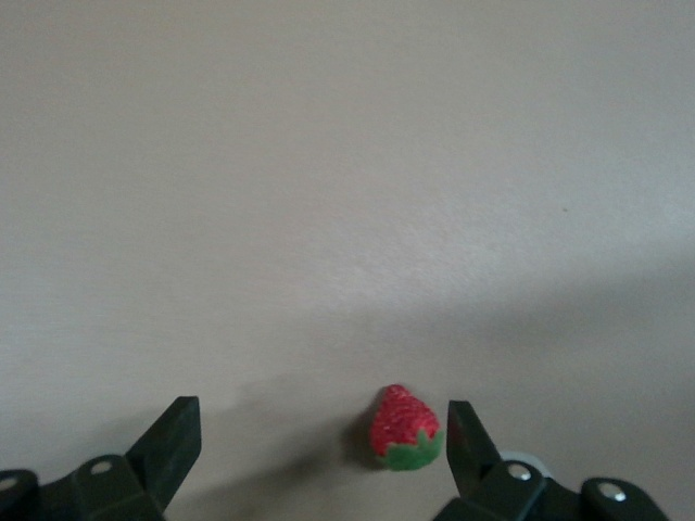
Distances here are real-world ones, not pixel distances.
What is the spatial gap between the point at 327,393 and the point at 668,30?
36.4 cm

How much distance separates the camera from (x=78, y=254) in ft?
0.600

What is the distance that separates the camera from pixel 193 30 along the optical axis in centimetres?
21.6

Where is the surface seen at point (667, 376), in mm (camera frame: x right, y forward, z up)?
(191, 252, -67)

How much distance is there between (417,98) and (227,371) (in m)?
0.181

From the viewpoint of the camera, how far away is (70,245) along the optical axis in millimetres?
183

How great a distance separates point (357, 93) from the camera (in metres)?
0.234

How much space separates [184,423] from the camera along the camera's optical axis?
137 millimetres

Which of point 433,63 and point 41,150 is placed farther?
point 433,63

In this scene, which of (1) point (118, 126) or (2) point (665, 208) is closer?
(1) point (118, 126)

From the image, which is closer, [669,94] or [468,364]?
[468,364]

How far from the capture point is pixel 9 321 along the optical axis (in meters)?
0.172

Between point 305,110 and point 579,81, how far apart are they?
190 millimetres

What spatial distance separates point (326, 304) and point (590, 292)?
160 millimetres

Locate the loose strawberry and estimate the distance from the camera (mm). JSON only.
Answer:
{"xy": [404, 429], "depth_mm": 178}

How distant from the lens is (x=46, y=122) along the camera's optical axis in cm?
19.0

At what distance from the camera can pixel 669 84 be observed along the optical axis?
304 mm

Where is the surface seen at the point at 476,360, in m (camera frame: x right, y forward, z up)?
(0.066, 0.221, -0.050)
